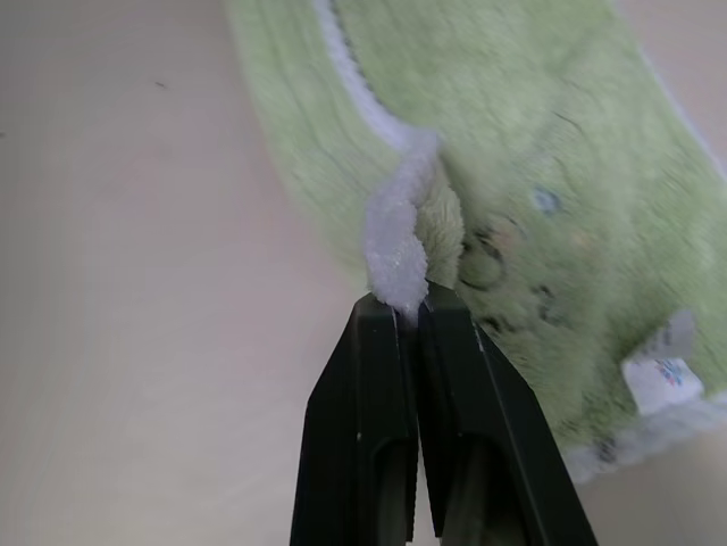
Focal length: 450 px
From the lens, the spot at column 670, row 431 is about 137 millimetres away.
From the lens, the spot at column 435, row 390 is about 65 millimetres away.
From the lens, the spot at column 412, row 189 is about 103 millimetres away.
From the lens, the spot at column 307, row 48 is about 188 millimetres away.
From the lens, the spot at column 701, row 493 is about 132 millimetres away.
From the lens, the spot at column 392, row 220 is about 91 millimetres away.
